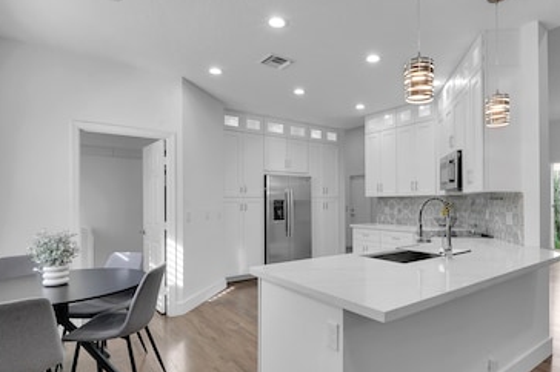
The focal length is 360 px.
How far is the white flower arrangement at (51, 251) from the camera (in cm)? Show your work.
Opposite edges: (30, 249), (79, 249)
Real span: about 32.7 cm
Span in pixels = 79 - 30 = 49 px
Distance = focal length * real span / span in pixels = 360 * 32.7 / 49 = 240.2 cm
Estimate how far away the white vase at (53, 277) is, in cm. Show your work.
Opposite edges: (41, 276), (70, 276)
Real span: about 18.9 cm
Span in pixels = 70 - 41 = 29 px
Distance = focal length * real span / span in pixels = 360 * 18.9 / 29 = 234.6 cm
